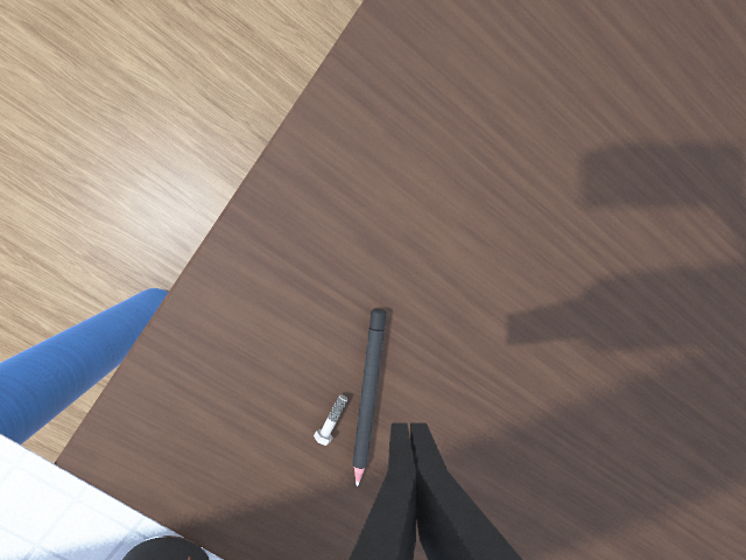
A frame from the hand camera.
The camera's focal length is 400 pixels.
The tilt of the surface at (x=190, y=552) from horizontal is 90°.
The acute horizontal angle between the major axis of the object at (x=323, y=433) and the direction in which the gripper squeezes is 62°.
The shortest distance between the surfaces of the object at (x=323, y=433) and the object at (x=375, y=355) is 0.3 in.
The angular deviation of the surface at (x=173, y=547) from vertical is 0°.
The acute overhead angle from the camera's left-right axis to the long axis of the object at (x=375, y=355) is 83°.
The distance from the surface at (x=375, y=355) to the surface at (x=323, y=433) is 2.2 in.
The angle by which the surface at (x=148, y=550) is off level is 90°.
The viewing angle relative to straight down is 13°.
